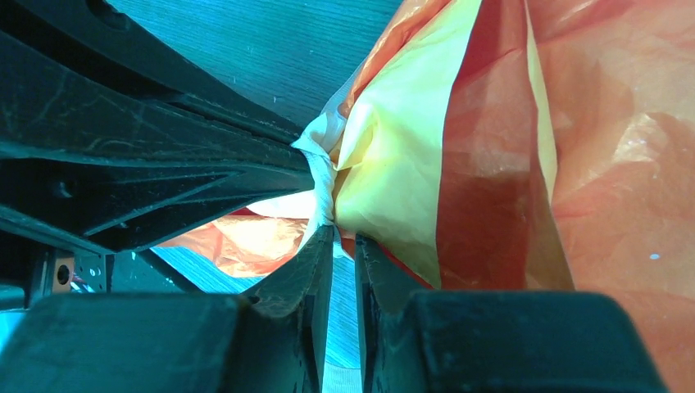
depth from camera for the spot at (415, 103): around 111 millimeters
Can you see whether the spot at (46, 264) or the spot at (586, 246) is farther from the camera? the spot at (586, 246)
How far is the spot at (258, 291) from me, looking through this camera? around 83 millimeters
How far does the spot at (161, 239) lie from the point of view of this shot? around 123 millimeters
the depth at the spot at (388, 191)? around 118 millimeters
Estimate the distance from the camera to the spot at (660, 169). around 127 millimeters
